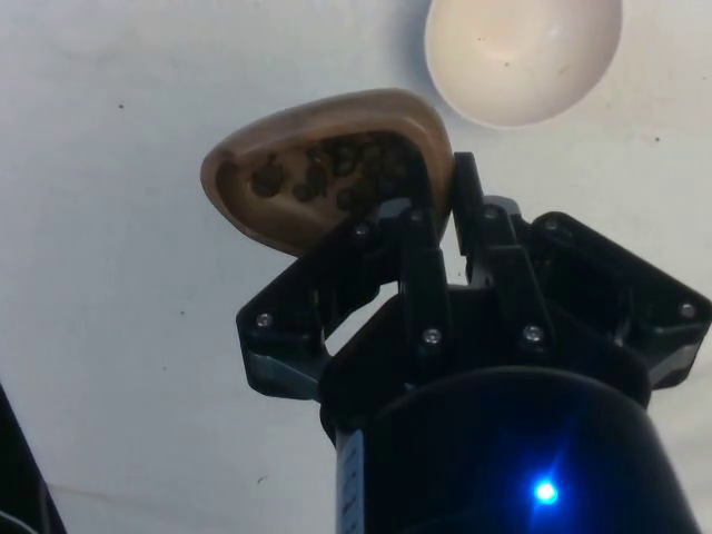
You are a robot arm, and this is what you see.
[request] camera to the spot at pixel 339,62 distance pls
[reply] about 47.5 centimeters
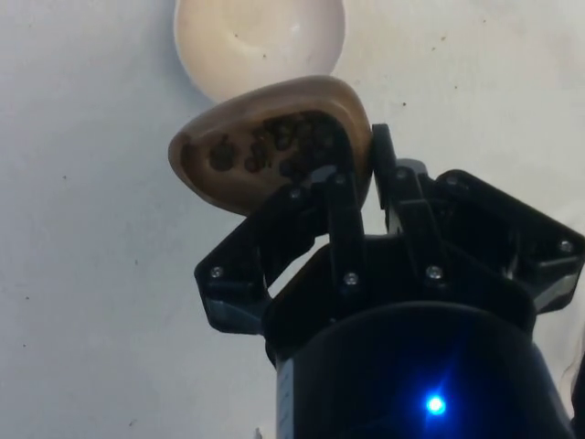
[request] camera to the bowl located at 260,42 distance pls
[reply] about 43.8 centimeters
